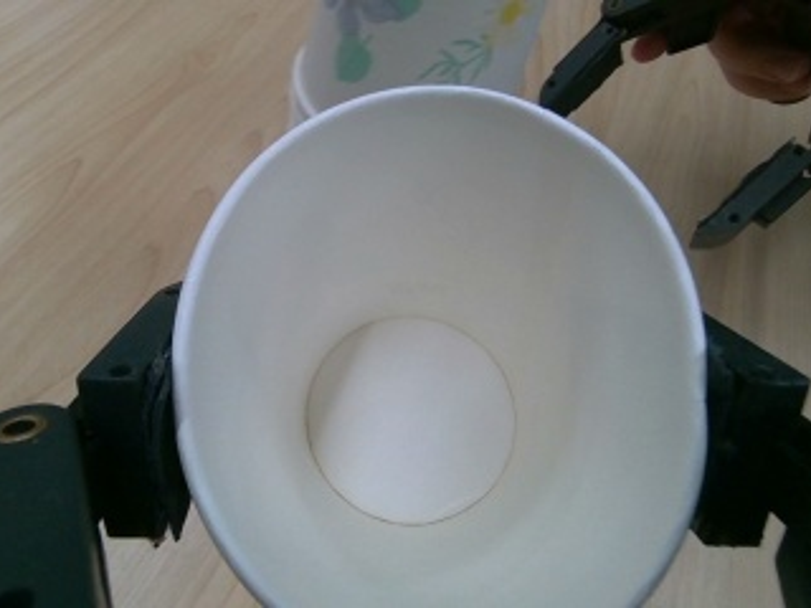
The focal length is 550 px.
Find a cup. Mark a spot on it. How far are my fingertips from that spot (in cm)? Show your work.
Where the fingertips would meet: at (401, 314), depth ≈ 11.2 cm
Cup: at (437, 343), depth ≈ 12.6 cm
Ahead = object depth - fingertip depth = 12.6 - 11.2 = 1.4 cm
Right of the fingertips ≈ 0.9 cm
Down from the fingertips ≈ 0.7 cm
Total distance = √(ahead² + right² + down²) = √(1.4² + 0.9² + 0.7²) = 1.8 cm
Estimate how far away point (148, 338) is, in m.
0.07
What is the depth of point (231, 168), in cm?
28.2
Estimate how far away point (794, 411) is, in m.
0.07
